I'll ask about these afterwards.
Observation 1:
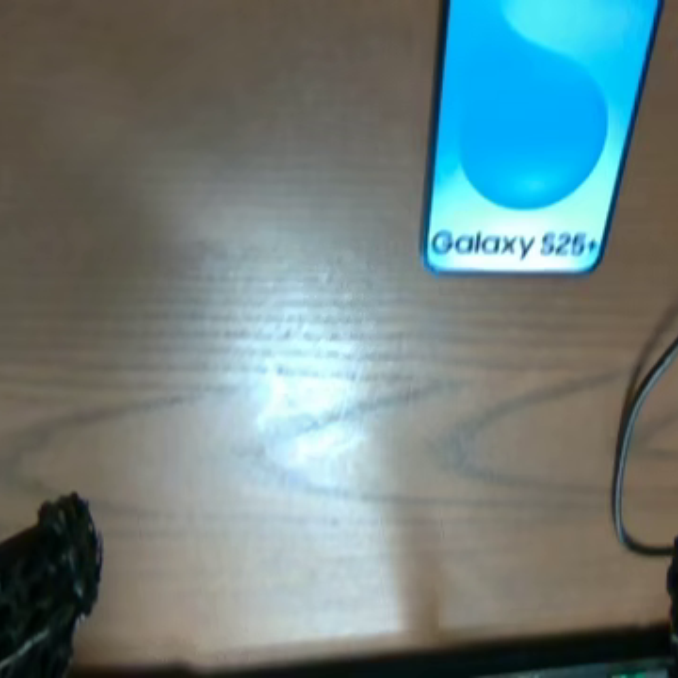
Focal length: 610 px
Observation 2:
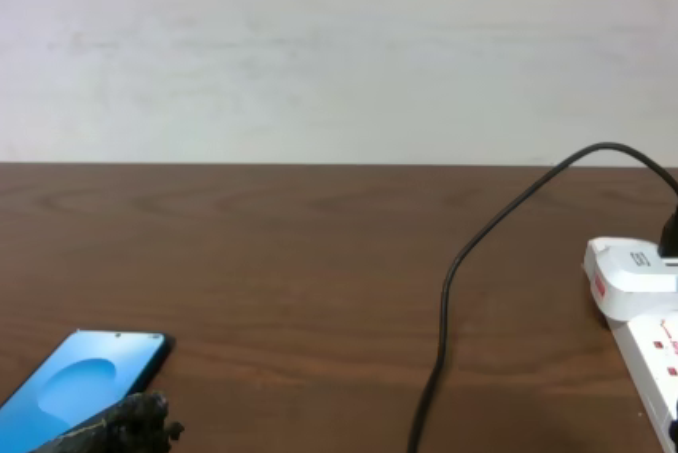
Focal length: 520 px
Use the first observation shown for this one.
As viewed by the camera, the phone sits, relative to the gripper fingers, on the right.
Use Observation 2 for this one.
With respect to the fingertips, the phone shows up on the left side of the frame.
